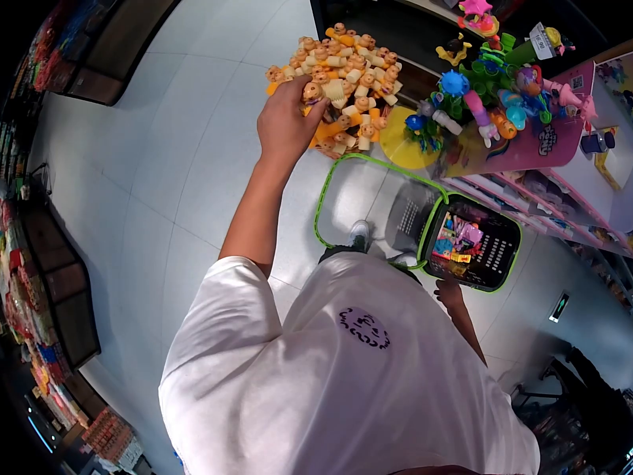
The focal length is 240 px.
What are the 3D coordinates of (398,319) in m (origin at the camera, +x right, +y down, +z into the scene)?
(0.112, 0.117, 0.315)

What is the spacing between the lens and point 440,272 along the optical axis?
0.927 meters

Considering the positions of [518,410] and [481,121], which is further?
[518,410]

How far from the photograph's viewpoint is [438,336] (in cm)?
29.4

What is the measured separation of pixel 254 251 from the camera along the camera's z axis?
361 millimetres

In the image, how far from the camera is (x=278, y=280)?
1.422m

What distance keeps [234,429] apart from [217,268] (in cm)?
24.1

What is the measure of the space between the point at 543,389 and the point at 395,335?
2.455 metres

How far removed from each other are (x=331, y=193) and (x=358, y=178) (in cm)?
17.1

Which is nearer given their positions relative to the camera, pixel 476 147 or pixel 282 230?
pixel 476 147

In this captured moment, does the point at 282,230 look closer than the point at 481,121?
No

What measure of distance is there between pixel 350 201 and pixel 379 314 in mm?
1064

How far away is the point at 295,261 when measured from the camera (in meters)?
1.392

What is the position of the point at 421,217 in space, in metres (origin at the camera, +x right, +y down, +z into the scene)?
(0.586, -0.112, 1.274)

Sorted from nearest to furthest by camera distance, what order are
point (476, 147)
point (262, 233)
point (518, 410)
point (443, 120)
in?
point (262, 233) → point (443, 120) → point (476, 147) → point (518, 410)

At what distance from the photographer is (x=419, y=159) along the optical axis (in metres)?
1.196

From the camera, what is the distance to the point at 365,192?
51.48 inches

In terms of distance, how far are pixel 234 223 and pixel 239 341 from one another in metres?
0.200

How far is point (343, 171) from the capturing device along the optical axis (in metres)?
1.305

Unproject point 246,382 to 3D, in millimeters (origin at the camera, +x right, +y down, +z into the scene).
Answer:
(-63, 121, 173)

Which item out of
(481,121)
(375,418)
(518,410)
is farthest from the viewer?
(518,410)

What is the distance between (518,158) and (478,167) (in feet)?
0.775

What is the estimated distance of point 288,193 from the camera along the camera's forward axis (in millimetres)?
1419
